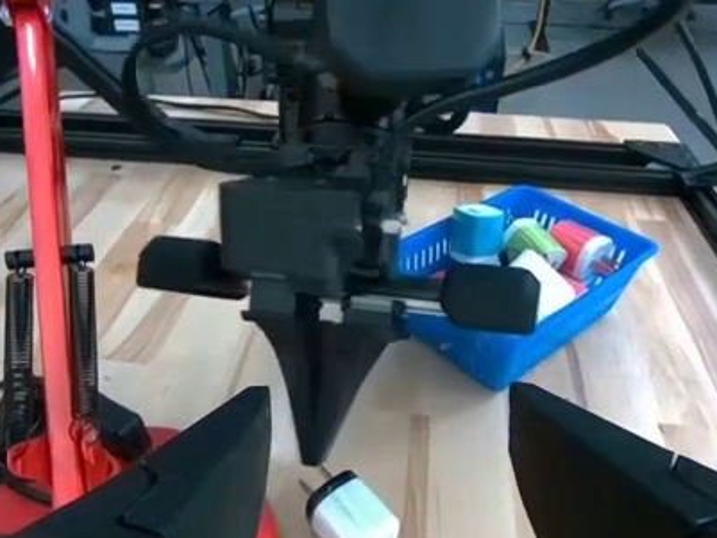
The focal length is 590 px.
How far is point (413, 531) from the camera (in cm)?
29.0
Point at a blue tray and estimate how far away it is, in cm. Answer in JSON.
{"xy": [496, 356], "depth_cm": 34.4}
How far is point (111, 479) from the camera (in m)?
0.070
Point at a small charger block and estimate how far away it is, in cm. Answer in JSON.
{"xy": [353, 519], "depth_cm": 26.3}
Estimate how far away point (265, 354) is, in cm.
38.4
